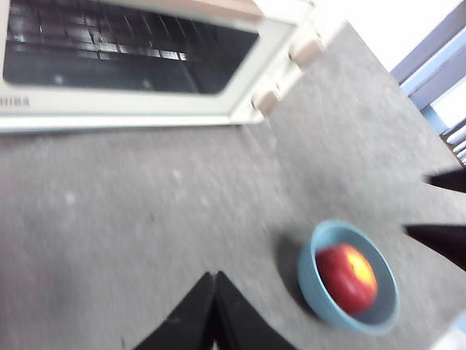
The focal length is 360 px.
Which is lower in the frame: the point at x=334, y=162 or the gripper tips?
The gripper tips
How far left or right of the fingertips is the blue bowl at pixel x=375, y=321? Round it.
Right: 17 centimetres
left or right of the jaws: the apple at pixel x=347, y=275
Right
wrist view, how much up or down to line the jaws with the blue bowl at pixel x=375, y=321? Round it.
Down: 19 centimetres
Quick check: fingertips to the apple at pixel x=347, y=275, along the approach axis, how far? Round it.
About 22 centimetres
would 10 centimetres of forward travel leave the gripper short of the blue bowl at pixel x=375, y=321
Yes
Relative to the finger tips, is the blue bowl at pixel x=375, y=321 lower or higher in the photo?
Lower
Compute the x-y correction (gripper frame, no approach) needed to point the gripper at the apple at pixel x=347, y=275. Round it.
Right: 14 centimetres, then down: 14 centimetres
